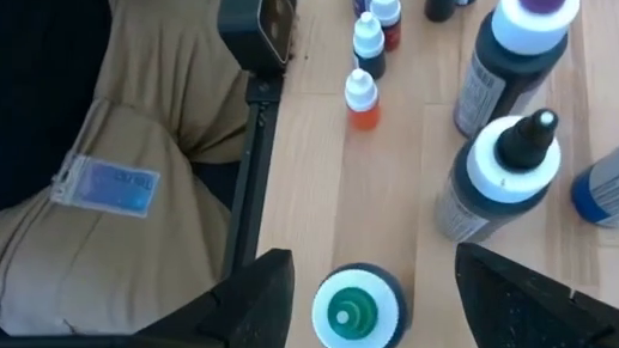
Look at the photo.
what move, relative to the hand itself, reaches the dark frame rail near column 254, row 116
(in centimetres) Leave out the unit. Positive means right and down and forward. (-6.6, -1.3, +15.4)
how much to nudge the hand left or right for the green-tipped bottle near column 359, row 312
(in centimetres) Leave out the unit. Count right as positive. -0.4
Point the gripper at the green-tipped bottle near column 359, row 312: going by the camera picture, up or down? down
